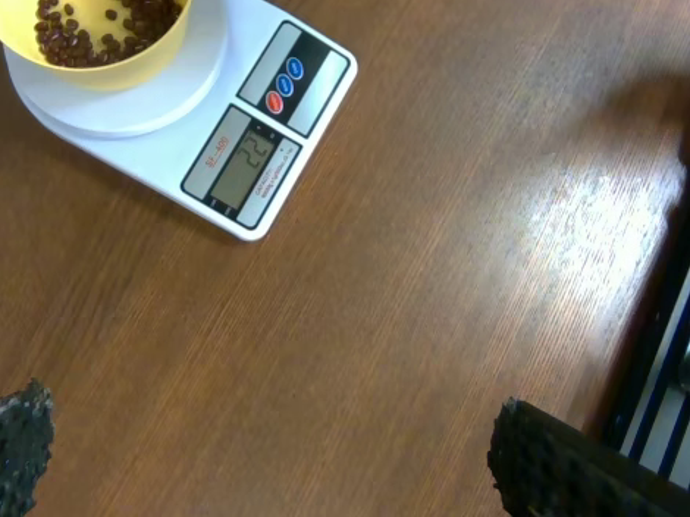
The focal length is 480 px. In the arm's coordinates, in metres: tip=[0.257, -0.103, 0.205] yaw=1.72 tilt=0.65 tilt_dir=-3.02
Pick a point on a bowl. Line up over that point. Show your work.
Bowl: pixel (100, 77)
Spot straight below the gripper: (271, 369)
Error right in the image ~ -0.095 m
Error up in the image ~ 0.159 m
Image right, in the arm's axes = (cos(yaw), sin(yaw)) = (cos(1.72), sin(1.72)) = (-0.149, 0.989)
Image up, in the arm's axes = (-sin(yaw), cos(yaw)) = (-0.989, -0.149)
Move = error right * image right + error up * image up = -0.095 * (-0.149, 0.989) + 0.159 * (-0.989, -0.149) = (-0.143, -0.118) m
Goal = tip + move = (0.257, -0.103) + (-0.143, -0.118) = (0.114, -0.221) m
Length of the move = sqrt((-0.143)**2 + (-0.118)**2) = 0.185 m
Already lined up (within 0.02 m)? 0.185 >= 0.02, so no
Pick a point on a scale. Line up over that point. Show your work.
Scale: pixel (212, 132)
Spot straight below the gripper: (271, 369)
Error right in the image ~ -0.040 m
Error up in the image ~ 0.151 m
Image right, in the arm's axes = (cos(yaw), sin(yaw)) = (cos(1.72), sin(1.72)) = (-0.149, 0.989)
Image up, in the arm's axes = (-sin(yaw), cos(yaw)) = (-0.989, -0.149)
Move = error right * image right + error up * image up = -0.040 * (-0.149, 0.989) + 0.151 * (-0.989, -0.149) = (-0.143, -0.062) m
Goal = tip + move = (0.257, -0.103) + (-0.143, -0.062) = (0.114, -0.165) m
Length of the move = sqrt((-0.143)**2 + (-0.062)**2) = 0.156 m
Already lined up (within 0.02 m)? 0.156 >= 0.02, so no
